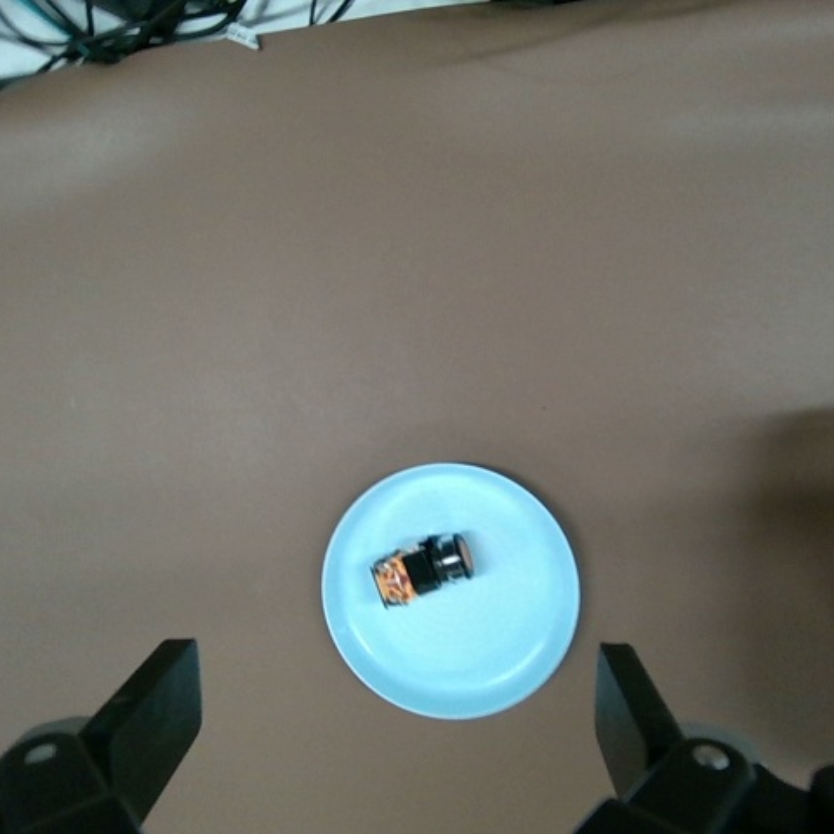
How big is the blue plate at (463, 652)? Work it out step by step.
Real span ≈ 18.5 cm
Edge pixels: (322, 591), (577, 591)
Span in pixels = 577 - 322 = 255 px
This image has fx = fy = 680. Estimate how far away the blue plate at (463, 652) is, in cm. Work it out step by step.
Distance from the camera = focal length * real span / span in pixels = 680 * 18.5 / 255 = 49.3 cm
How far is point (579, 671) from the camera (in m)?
0.494
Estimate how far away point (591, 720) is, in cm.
49.3
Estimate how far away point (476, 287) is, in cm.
49.3
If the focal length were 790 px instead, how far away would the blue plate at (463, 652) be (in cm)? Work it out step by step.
Distance from the camera = focal length * real span / span in pixels = 790 * 18.5 / 255 = 57.3 cm
